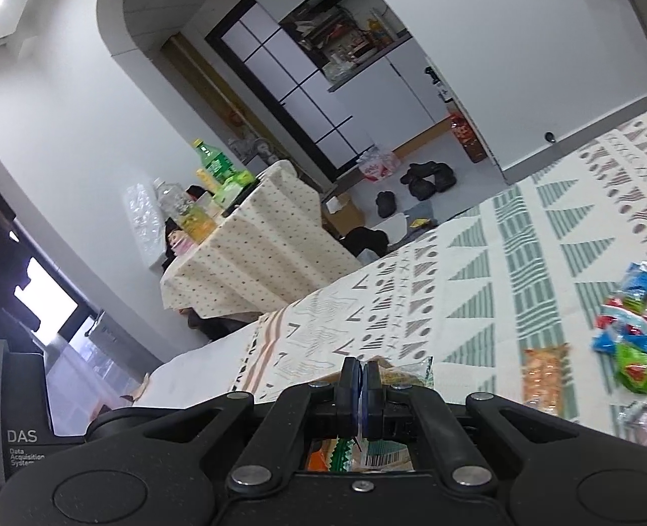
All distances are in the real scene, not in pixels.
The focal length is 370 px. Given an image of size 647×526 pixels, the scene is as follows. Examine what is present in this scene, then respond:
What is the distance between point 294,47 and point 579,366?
3.251m

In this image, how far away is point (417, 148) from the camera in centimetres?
263.6

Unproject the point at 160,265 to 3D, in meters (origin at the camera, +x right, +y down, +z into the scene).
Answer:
(-0.833, 0.007, 1.793)

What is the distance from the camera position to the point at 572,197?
0.452 metres

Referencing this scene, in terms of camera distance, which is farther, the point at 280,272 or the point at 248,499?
the point at 280,272

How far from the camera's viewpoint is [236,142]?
3.122 m

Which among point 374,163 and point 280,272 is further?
point 374,163

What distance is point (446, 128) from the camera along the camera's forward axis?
97.00 inches

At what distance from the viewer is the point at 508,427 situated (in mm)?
67

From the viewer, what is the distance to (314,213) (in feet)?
3.679

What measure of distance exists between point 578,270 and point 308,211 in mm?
832

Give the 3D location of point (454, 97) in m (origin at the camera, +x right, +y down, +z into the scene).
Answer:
(0.547, -0.721, 1.443)

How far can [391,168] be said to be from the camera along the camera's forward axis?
254.8 cm

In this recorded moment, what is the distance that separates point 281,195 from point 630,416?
3.200 feet

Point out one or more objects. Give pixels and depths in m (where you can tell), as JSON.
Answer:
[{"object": "green-and-white snack packet", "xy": [403, 373]}, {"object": "orange packet", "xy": [544, 373], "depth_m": 0.287}, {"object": "green packet", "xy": [642, 373], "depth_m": 0.207}]

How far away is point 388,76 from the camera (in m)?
2.395

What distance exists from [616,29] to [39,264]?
150.70 inches

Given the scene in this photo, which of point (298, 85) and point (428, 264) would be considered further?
point (298, 85)
